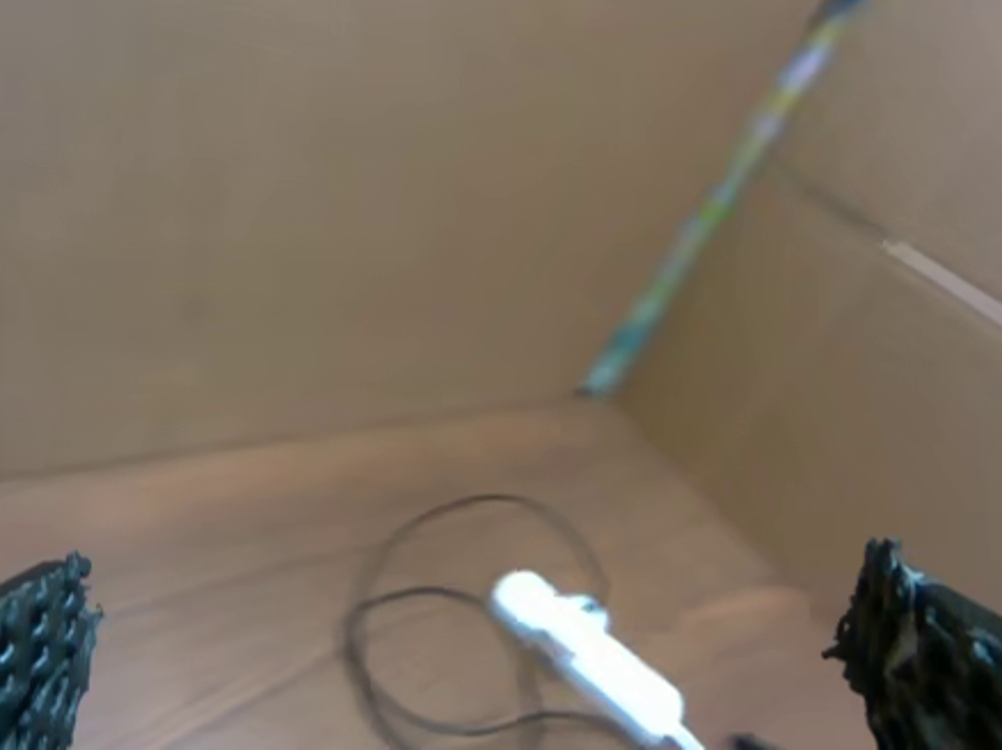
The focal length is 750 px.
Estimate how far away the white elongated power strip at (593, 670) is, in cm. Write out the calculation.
Real span ~ 6.3 cm
Edges: (577, 689), (618, 643)
Span in pixels = sqrt((618 - 577)**2 + (689 - 643)**2) = 62 px
Distance = focal length * real span / span in pixels = 750 * 6.3 / 62 = 76.2 cm
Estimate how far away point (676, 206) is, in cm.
103.4
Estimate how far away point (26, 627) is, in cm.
8.0
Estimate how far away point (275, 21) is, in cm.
55.9
